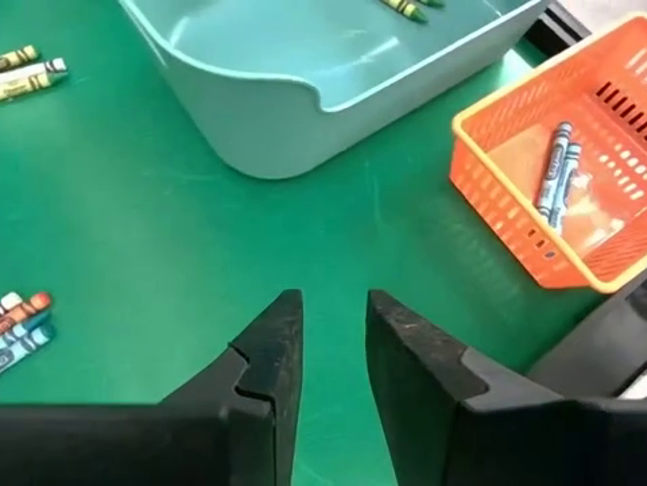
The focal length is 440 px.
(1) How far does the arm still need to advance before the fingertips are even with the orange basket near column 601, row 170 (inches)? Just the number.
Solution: 7.3
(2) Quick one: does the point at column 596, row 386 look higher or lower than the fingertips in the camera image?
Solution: lower
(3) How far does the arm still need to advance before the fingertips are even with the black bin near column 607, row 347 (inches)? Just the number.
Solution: 4.4
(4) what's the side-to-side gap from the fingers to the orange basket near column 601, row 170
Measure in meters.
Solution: right: 0.185
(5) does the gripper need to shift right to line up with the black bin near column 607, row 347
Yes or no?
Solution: yes
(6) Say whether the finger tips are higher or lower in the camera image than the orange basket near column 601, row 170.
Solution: lower
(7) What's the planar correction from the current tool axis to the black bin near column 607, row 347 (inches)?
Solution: right: 6.3, down: 3.4
